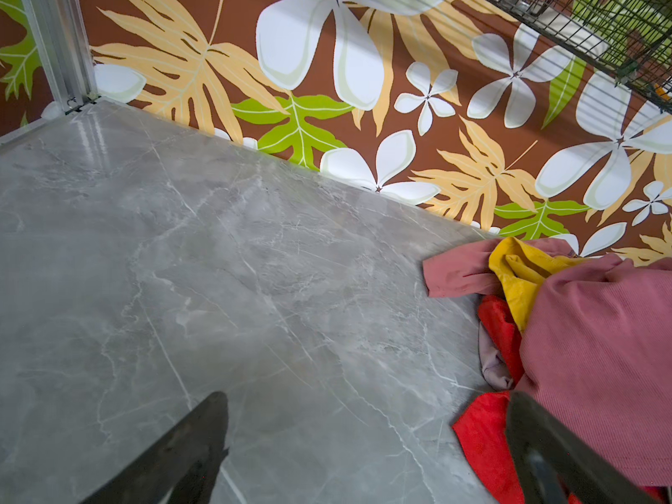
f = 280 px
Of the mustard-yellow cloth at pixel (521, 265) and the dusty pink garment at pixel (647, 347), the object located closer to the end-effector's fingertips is the dusty pink garment.
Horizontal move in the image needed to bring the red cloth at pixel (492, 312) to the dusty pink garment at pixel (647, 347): right.
